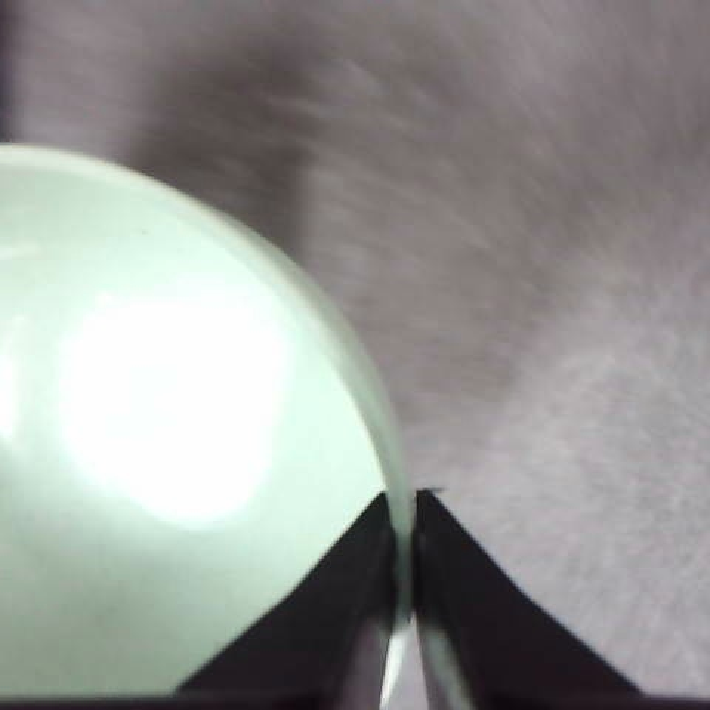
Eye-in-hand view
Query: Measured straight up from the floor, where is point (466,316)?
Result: 0 mm
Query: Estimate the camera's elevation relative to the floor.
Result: 198 mm
